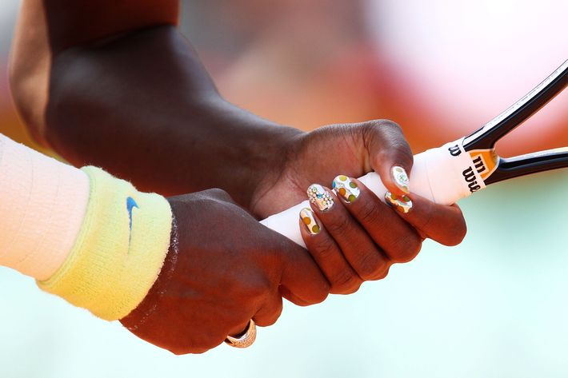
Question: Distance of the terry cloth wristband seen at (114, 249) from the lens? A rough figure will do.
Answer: 716 mm

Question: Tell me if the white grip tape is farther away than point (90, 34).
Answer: no

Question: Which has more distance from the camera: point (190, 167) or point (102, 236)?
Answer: point (190, 167)

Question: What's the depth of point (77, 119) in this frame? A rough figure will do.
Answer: 962 mm

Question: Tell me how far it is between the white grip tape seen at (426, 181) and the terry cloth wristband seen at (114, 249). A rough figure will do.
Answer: 208 mm

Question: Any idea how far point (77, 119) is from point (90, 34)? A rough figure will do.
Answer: 69 mm

